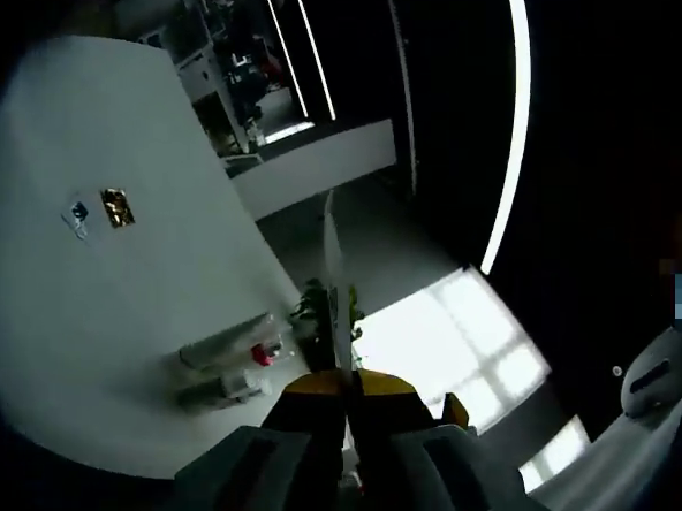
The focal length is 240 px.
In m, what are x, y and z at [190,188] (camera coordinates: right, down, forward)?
(-0.424, -0.191, 0.576)

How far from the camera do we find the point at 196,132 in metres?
0.756

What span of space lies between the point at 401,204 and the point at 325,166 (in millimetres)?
1368

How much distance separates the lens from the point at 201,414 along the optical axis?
0.250 m

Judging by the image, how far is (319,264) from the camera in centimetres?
322.0

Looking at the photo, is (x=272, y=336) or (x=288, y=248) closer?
(x=272, y=336)

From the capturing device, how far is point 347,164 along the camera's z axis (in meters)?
3.093

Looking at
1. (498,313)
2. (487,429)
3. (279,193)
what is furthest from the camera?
(279,193)

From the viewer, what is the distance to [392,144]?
3.100 metres

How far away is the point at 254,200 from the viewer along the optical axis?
116.75 inches

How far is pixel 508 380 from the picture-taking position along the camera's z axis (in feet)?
6.053

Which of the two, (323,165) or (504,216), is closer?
(504,216)

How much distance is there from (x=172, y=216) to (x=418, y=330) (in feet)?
8.336

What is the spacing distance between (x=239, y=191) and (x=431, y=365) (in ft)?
9.760

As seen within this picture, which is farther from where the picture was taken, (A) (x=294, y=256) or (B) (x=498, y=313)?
(A) (x=294, y=256)

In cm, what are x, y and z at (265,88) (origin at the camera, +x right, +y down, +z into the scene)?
(-132.3, -292.5, 337.7)

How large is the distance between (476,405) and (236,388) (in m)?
2.517

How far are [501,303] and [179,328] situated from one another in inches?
119.70

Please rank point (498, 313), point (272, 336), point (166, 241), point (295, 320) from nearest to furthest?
1. point (272, 336)
2. point (166, 241)
3. point (295, 320)
4. point (498, 313)

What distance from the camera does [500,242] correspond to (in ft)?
6.418

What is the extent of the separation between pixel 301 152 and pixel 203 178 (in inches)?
89.41

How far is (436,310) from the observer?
101.66 inches

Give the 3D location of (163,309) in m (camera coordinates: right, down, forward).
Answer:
(-0.273, 0.081, 0.294)
